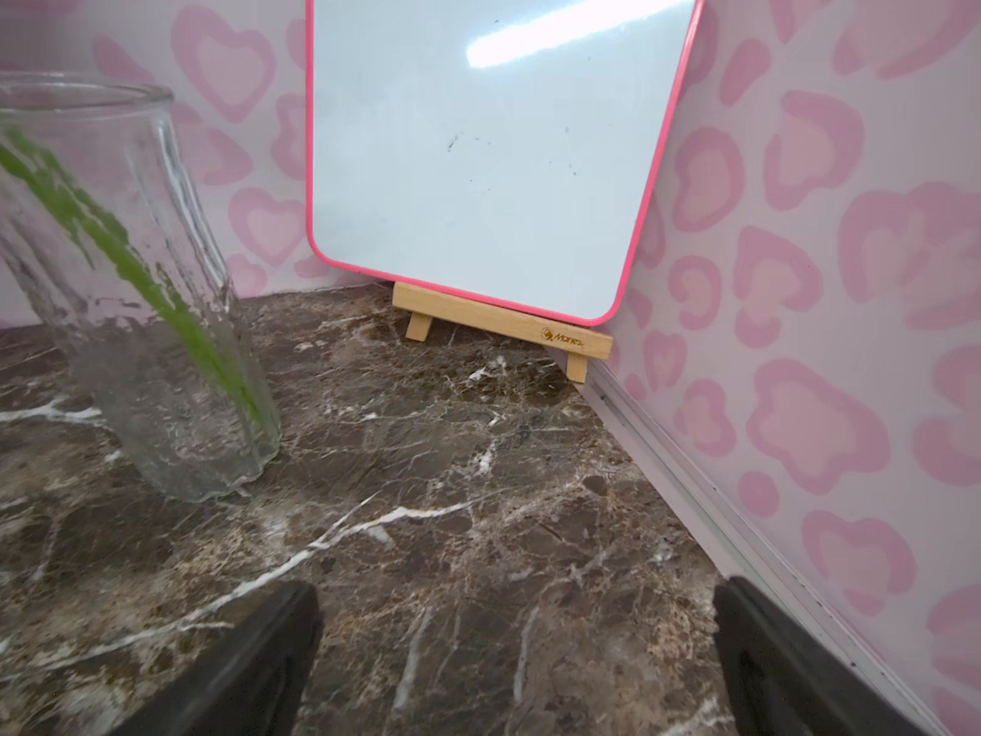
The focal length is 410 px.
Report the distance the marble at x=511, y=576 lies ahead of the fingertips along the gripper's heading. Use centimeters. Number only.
9.8
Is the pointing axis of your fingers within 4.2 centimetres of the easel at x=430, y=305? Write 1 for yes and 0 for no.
0
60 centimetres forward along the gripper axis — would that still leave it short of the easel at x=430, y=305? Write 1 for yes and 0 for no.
0
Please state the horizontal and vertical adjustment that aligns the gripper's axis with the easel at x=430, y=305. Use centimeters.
7.1 left; 2.5 down
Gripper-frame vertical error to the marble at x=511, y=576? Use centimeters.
11.5 down
